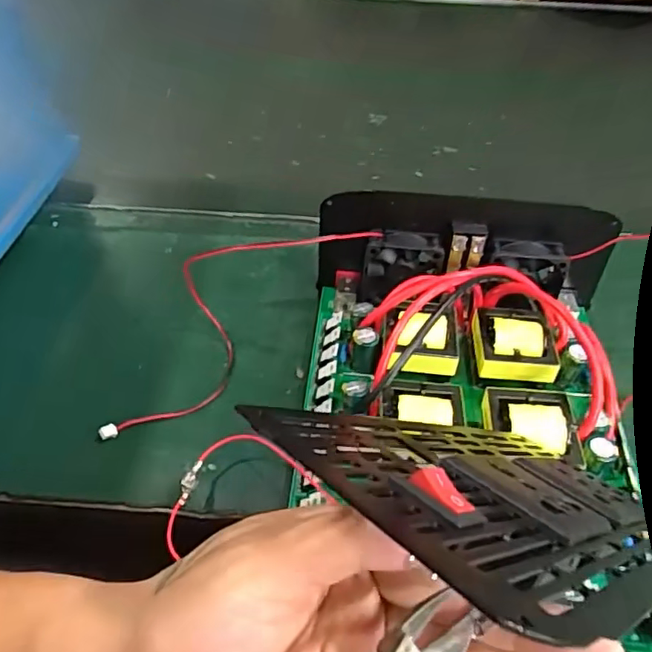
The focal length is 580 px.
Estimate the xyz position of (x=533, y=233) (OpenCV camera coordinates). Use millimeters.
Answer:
(134, -60, 371)

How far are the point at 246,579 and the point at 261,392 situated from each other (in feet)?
0.667

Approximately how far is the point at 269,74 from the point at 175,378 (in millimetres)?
996

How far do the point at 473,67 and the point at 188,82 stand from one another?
0.591m

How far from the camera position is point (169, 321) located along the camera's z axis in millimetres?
406

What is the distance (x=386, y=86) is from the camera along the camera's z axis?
124.8cm

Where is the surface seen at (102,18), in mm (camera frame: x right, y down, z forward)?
(-449, -617, 1159)

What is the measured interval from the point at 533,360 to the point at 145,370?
0.790ft

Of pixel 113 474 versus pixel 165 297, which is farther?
pixel 165 297

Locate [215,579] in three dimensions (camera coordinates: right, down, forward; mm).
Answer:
(-31, 71, 161)

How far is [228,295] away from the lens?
42.5 centimetres

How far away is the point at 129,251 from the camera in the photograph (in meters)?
0.465

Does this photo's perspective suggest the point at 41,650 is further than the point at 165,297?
No

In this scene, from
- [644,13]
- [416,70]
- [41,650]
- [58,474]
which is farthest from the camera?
[416,70]

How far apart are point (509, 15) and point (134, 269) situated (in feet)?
3.308

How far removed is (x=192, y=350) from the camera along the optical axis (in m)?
0.384

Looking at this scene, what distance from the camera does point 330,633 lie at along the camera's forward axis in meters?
0.189

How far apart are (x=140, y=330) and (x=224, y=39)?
970mm

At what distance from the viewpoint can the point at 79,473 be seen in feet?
1.024

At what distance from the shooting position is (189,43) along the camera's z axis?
3.807 ft

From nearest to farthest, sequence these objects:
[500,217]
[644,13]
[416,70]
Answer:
1. [500,217]
2. [644,13]
3. [416,70]

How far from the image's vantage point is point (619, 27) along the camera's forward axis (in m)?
1.094
